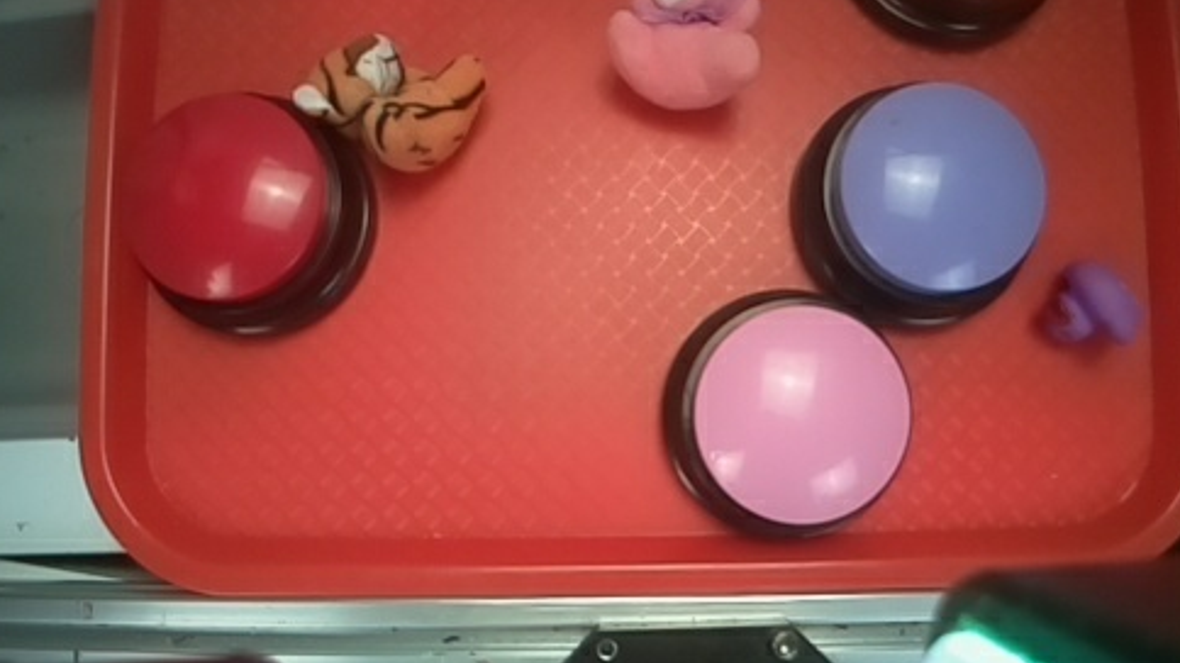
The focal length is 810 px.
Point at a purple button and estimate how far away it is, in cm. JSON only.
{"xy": [937, 188], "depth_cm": 26.3}
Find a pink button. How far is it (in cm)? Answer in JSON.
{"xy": [803, 410], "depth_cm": 26.5}
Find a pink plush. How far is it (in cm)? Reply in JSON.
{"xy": [693, 15], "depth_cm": 27.7}
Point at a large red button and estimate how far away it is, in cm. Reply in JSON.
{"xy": [232, 210], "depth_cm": 26.5}
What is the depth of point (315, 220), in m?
0.270
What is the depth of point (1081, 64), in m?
0.303
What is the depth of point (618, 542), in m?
0.290
